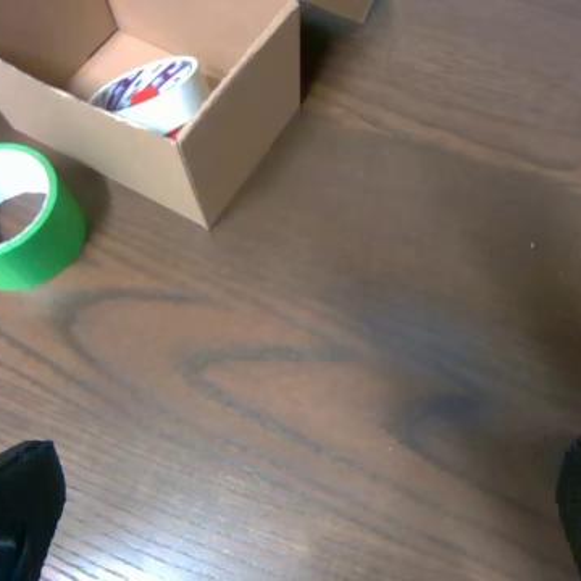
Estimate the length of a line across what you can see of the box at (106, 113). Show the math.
True size ≈ 21.9 cm
Edges: (2, 113), (292, 113)
Size in the image = 292 − 2 = 290 px
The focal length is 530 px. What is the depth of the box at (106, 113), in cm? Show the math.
Distance = focal length × true size / size in the image = 530 × 21.9 / 290 = 40.0 cm
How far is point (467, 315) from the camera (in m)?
0.353
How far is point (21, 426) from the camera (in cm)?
32.5
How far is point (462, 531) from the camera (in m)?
0.300
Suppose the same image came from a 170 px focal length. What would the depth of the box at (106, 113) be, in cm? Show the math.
Distance = focal length × true size / size in the image = 170 × 21.9 / 290 = 12.8 cm
